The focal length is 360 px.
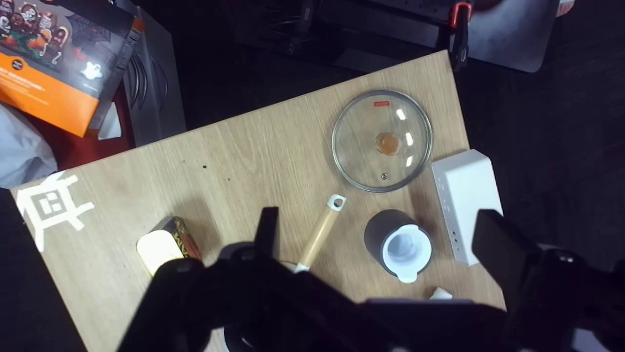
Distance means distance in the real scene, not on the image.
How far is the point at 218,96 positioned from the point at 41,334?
3.743 feet

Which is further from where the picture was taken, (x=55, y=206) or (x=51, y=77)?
(x=51, y=77)

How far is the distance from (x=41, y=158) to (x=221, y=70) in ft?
2.464

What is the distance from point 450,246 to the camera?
66.6 centimetres

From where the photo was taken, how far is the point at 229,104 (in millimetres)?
1343

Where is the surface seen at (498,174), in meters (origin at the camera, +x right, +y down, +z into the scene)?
(0.782, -0.012, 1.507)

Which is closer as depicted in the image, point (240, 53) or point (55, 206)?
point (55, 206)

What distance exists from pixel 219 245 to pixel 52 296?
116.7 centimetres

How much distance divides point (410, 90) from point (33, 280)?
59.91 inches

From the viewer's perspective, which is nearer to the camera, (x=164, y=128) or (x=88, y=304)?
(x=88, y=304)

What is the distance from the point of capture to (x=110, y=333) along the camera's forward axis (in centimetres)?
62.0

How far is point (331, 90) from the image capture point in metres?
0.595

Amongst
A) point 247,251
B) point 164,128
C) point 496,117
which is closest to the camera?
point 247,251

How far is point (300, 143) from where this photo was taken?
605 mm

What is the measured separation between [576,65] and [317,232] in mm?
1522

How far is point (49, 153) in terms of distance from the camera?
2.300 ft

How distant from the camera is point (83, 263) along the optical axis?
0.597m

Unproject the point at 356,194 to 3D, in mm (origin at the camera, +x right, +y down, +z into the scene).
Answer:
(77, 30, 631)

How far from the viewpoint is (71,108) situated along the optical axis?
68.6 cm

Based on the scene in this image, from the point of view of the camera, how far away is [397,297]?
672 millimetres

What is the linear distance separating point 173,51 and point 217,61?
15.3cm

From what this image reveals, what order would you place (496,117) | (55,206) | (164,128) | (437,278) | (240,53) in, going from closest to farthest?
(55,206) → (437,278) → (164,128) → (240,53) → (496,117)

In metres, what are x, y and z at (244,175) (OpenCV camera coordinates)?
(-0.115, -0.004, 0.604)
